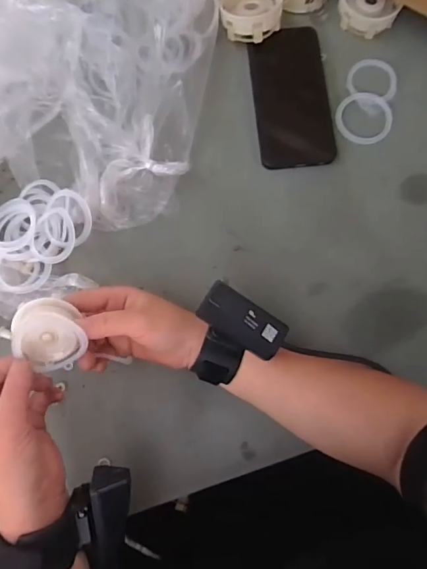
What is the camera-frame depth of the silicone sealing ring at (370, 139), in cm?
45.8
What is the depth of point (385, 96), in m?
0.466
